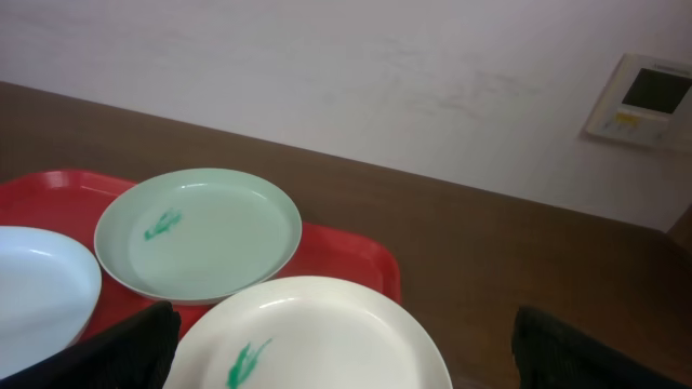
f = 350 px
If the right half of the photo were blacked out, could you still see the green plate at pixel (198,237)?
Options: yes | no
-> yes
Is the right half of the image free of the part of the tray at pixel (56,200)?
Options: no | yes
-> yes
